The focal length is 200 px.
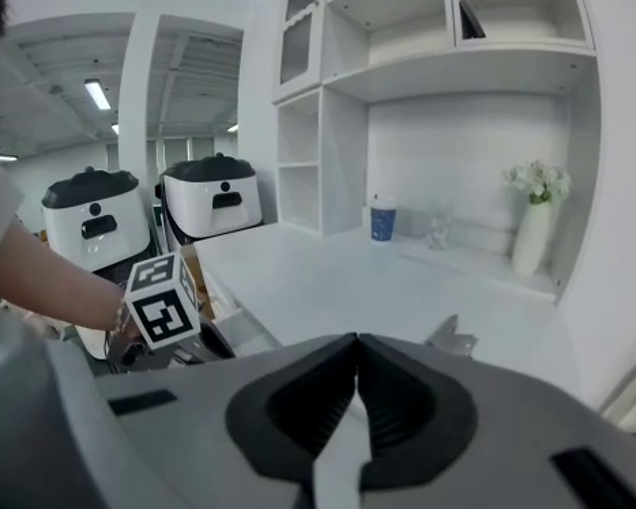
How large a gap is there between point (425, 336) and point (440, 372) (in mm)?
246

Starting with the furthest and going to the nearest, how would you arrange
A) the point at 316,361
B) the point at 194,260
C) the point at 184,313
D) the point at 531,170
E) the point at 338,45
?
the point at 194,260, the point at 338,45, the point at 531,170, the point at 184,313, the point at 316,361

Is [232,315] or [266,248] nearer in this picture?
[232,315]

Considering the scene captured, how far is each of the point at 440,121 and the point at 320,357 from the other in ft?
2.39

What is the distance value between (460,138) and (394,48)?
1.437 feet

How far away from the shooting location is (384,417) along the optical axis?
81 mm

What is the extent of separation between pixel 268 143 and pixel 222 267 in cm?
106.0

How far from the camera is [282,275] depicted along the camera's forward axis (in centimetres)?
47.4

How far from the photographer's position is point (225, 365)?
8.0cm

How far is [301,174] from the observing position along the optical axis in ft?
2.89

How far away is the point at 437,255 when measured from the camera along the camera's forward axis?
497 millimetres

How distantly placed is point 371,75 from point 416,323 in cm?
61.0

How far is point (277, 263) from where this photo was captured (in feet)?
1.76

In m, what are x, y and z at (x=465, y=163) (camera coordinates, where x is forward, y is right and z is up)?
(0.484, 0.443, 0.277)

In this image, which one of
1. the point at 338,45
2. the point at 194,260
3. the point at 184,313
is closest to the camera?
the point at 184,313

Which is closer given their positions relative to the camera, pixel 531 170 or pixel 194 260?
pixel 531 170

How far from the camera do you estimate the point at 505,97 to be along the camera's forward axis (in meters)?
0.32

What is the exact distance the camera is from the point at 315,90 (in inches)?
21.34

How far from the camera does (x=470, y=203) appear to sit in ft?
1.68

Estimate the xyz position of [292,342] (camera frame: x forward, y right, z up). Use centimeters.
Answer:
(29.0, -3.9, -12.5)

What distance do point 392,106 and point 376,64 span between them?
27.1 centimetres

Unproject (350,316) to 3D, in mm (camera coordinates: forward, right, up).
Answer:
(333, 52, -104)
